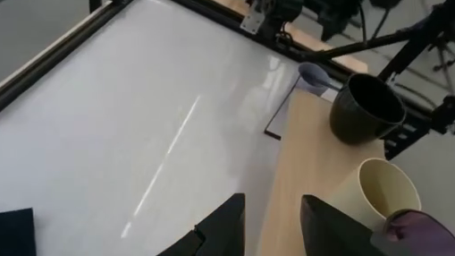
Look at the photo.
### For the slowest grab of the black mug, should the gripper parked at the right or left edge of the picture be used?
left

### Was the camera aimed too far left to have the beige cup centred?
yes

